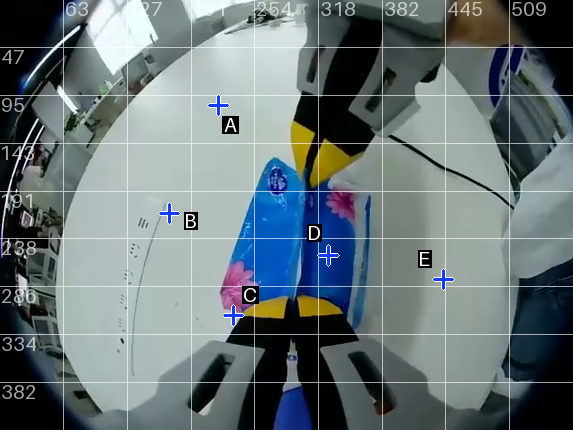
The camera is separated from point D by 0.141 metres.
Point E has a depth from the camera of 0.140 metres.
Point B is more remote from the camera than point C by 0.052 metres.
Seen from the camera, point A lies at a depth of 0.284 metres.
